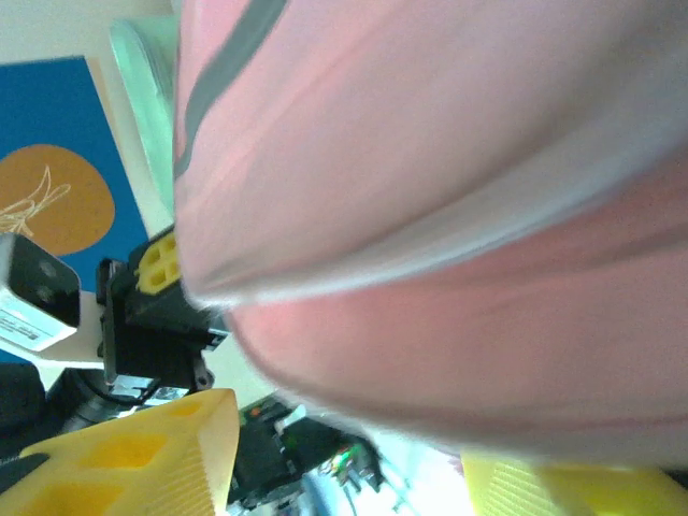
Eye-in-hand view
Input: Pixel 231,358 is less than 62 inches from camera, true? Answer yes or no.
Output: yes
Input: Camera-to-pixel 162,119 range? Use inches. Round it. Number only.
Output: 18
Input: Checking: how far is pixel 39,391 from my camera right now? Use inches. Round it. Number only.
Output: 10
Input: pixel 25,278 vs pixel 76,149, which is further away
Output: pixel 76,149
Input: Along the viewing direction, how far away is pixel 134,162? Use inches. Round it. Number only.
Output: 26
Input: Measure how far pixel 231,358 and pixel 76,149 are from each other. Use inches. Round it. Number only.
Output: 17
